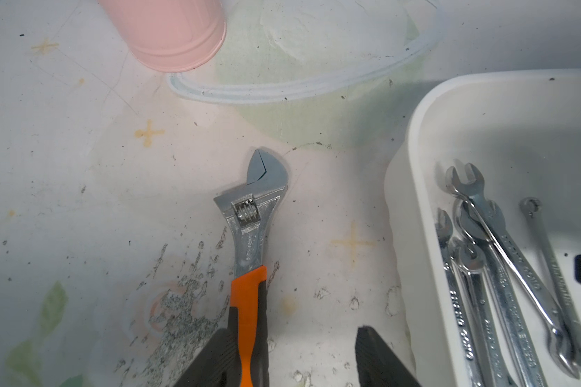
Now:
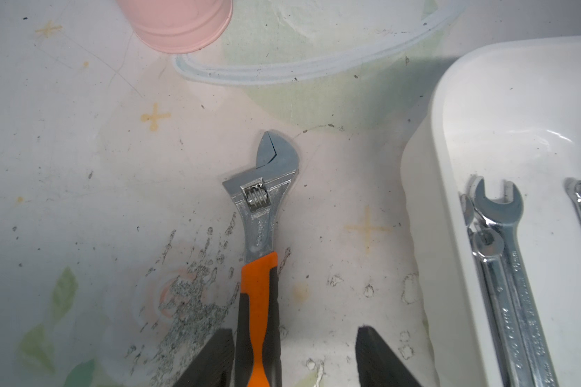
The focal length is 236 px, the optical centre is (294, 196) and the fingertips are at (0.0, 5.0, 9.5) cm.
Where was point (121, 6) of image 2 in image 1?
[117, 26]
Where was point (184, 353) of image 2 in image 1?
[174, 367]
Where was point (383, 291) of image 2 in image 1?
[368, 303]
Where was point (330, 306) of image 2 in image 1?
[317, 319]
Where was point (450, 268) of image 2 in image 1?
[426, 279]
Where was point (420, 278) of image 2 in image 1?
[402, 291]
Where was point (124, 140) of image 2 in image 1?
[118, 156]
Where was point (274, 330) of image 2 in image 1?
[263, 343]
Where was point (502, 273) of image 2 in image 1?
[485, 286]
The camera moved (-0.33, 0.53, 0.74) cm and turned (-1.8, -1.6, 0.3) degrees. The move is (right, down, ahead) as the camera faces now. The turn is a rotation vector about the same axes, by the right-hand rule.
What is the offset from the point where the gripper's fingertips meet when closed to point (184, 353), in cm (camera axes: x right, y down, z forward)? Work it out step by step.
Same point in image 1: (174, 367)
Lens distortion: small
Without the rotation = (174, 367) rotated by (1.8, 1.6, -0.3) degrees = (185, 354)
Shift in x = 185 − 184 = 1 px, too small to triangulate
Estimated depth ≈ 15.1 cm
Right of the camera ≈ -7.0 cm
Down from the camera ≈ 9.4 cm
From the fingertips = (right, down, depth) − fingertips = (-7.0, 9.4, 15.1) − (0.0, 5.0, 9.5) = (-7.0, 4.4, 5.6) cm
Is that point where the fingertips would close? no
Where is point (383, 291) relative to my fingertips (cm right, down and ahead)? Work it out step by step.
Same point in image 1: (368, 303)
Lens distortion: small
Without the rotation = (368, 303) rotated by (1.8, 1.6, -0.3) degrees = (375, 295)
Shift in x = 375 − 383 = -8 px, too small to triangulate
Estimated depth ≈ 15.9 cm
Right of the camera ≈ 6.1 cm
Down from the camera ≈ 5.9 cm
From the fingertips = (right, down, depth) − fingertips = (6.1, 5.9, 15.9) − (0.0, 5.0, 9.5) = (6.1, 0.9, 6.4) cm
Is that point where the fingertips would close? no
